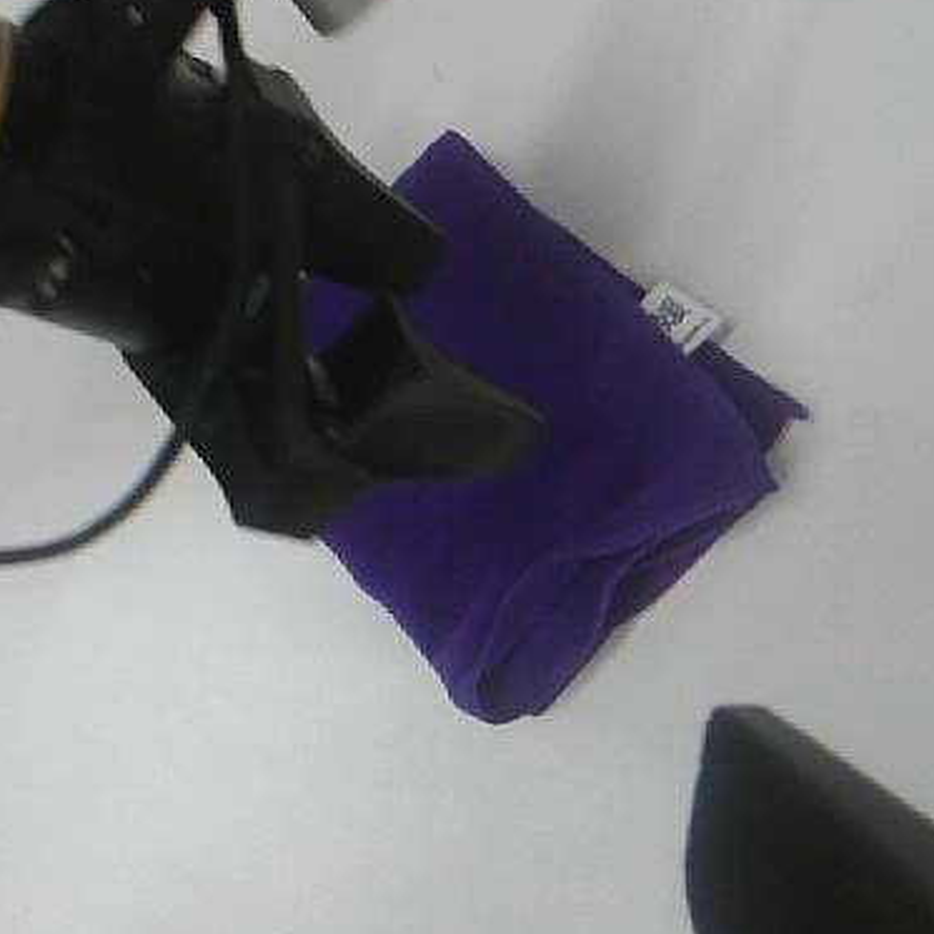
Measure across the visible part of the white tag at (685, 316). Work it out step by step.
True size ≈ 2.3 cm
Endpoints: (657, 287), (708, 339)
Apparent size = √((708 − 657)² + (339 − 287)²) = 73 px
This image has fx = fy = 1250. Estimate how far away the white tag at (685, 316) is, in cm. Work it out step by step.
Distance = focal length × true size ÷ apparent size = 1250 × 2.3 ÷ 73 = 39.4 cm
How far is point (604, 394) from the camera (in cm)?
39.6
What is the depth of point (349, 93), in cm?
44.0
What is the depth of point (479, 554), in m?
0.406
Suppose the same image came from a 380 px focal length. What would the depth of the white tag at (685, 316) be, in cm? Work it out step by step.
Distance = focal length × true size ÷ apparent size = 380 × 2.3 ÷ 73 = 12.0 cm
